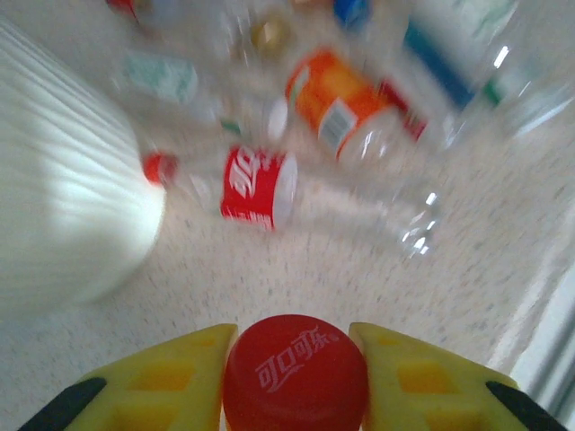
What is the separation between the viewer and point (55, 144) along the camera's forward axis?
0.21 m

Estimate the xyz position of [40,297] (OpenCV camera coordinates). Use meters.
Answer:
(-0.173, 0.058, 0.242)

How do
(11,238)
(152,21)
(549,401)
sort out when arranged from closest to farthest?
(11,238) → (549,401) → (152,21)

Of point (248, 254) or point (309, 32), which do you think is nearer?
point (248, 254)

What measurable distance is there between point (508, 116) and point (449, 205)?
80 millimetres

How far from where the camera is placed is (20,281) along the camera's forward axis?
0.696 feet

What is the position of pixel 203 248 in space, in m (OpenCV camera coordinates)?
(-0.078, 0.031, 0.327)

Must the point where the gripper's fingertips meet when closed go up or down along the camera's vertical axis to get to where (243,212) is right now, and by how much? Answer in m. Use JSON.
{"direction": "up", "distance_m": 0.036}

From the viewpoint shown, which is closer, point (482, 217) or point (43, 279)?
point (43, 279)

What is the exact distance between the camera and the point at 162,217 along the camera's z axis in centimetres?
34.0

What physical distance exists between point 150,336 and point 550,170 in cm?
37.1

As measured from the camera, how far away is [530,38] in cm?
29.3

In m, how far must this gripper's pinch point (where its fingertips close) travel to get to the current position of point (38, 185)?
0.18

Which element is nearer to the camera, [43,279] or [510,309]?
[43,279]

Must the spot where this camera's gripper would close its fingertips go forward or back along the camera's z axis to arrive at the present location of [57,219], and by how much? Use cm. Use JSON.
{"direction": "forward", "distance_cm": 12.1}

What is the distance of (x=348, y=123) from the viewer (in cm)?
25.3

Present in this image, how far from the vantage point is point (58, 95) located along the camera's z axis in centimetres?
22.2

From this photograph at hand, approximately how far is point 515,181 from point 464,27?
12.5cm

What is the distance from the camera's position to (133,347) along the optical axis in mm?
327

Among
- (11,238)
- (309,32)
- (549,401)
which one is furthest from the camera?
(309,32)

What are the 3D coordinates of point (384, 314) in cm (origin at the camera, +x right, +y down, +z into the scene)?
(7.9, 8.1, 28.4)

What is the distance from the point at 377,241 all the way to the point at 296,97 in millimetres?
135

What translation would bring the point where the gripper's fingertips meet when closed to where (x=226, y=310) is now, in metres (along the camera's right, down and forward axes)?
(-0.056, 0.051, 0.220)

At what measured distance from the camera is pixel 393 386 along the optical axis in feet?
0.20

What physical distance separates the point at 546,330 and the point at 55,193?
1.154 ft

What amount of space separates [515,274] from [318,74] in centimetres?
21.6

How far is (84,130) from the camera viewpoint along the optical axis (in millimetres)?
237
